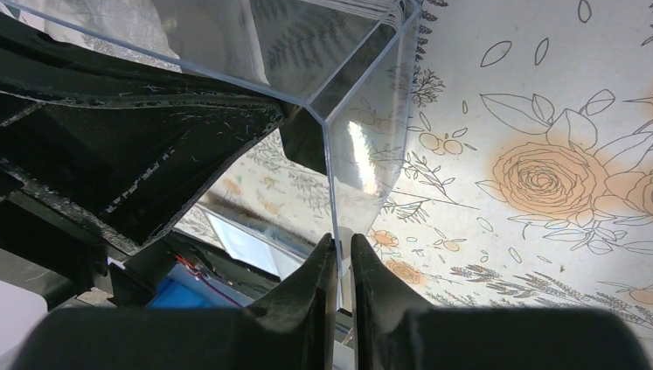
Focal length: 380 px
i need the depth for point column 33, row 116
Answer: 0.114 m
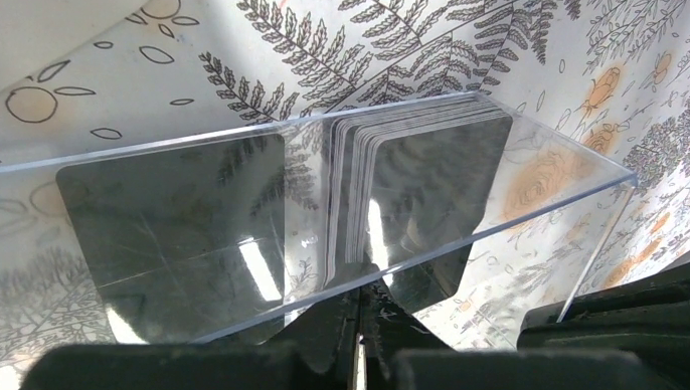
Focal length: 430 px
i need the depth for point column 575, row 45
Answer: 0.167 m
